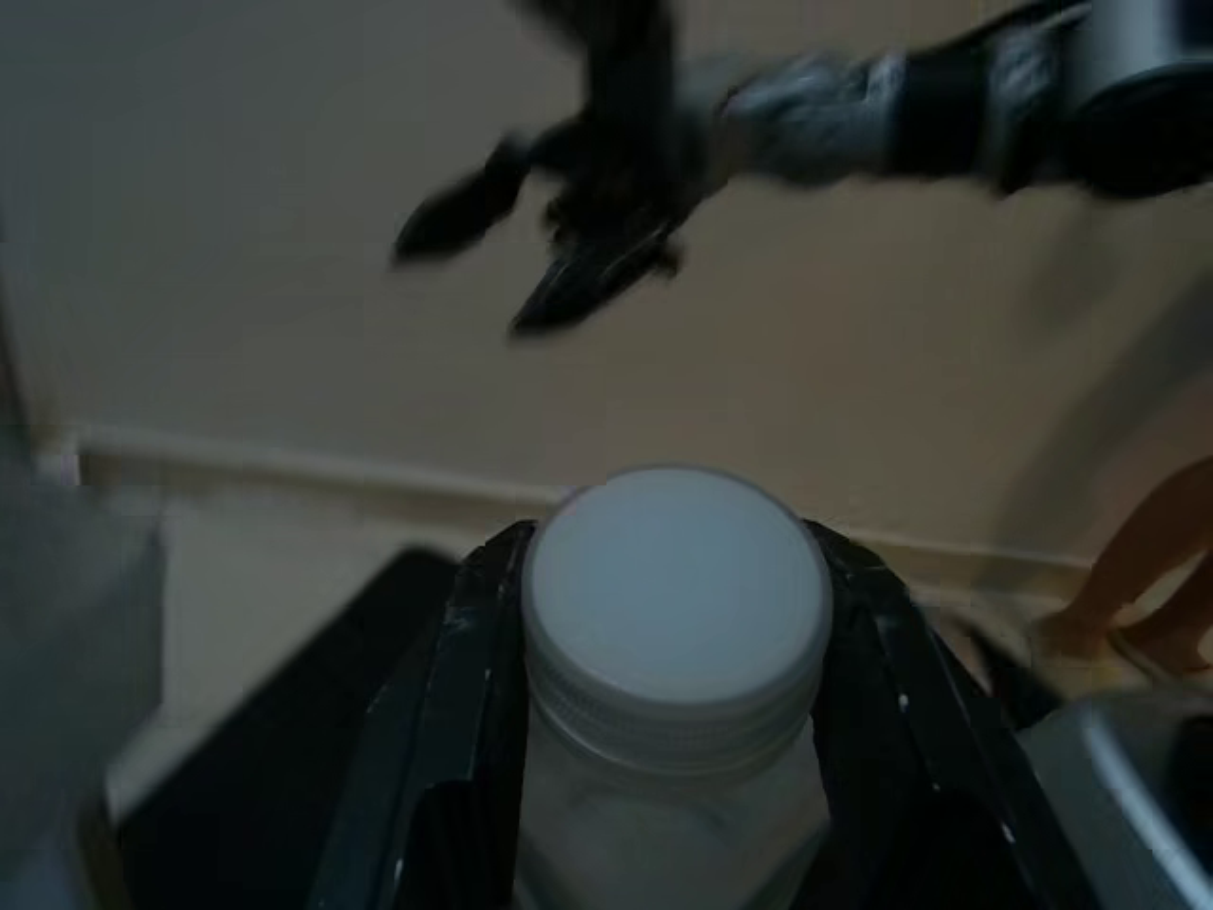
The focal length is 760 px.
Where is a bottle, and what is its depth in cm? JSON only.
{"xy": [675, 588], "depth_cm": 8.2}
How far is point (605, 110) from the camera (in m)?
0.322
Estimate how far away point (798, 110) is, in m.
0.330
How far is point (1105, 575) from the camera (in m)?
1.107
